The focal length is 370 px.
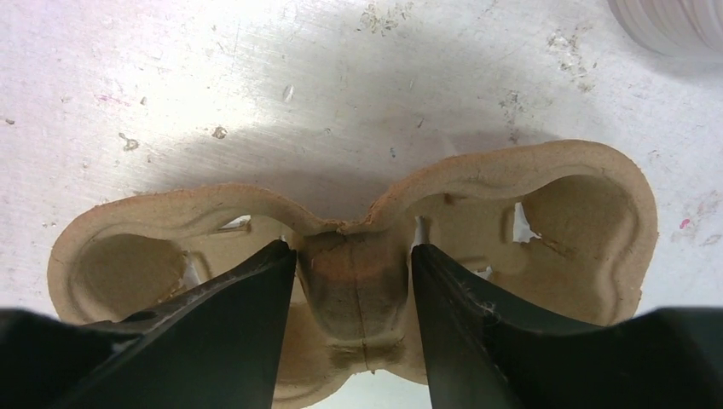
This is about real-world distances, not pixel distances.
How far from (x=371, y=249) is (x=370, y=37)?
78mm

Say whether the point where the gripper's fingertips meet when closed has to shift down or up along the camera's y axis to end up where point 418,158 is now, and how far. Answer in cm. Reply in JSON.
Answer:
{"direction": "up", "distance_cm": 3.8}

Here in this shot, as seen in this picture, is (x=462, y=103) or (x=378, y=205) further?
(x=462, y=103)

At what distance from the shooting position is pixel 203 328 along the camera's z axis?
6.7 centimetres

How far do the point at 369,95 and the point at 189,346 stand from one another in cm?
11.3

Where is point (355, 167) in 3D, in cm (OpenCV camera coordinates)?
(-0.1, -1.6, 15.9)

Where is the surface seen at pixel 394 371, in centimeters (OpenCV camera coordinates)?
(1.4, 6.6, 14.6)

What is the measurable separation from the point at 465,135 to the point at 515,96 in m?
0.025

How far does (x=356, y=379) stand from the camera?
215 mm

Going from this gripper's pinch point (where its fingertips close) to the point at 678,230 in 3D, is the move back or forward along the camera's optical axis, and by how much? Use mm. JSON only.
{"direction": "forward", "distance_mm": 31}

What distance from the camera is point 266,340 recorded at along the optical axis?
0.353 ft

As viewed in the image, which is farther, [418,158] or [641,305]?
[641,305]

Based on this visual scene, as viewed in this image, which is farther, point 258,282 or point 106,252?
point 106,252

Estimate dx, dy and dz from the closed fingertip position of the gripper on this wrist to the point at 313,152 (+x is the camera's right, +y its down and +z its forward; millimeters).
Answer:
(-16, -40, 6)

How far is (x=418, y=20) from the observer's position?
13.5 centimetres

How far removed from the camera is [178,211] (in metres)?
0.117

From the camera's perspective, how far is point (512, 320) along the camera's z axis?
70 millimetres

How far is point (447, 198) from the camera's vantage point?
0.509 feet

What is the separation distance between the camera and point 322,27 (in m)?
0.135

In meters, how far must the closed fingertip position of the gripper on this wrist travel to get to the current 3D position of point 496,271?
0.069

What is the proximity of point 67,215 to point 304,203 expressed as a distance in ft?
0.346

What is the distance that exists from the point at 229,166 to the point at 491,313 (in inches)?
4.76

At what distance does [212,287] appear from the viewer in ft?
0.307

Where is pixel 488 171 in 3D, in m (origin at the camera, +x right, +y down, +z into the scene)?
(0.038, -0.010, 0.109)

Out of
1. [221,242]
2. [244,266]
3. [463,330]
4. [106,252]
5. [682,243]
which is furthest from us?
[682,243]

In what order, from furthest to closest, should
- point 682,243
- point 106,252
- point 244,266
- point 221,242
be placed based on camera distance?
point 682,243, point 221,242, point 106,252, point 244,266
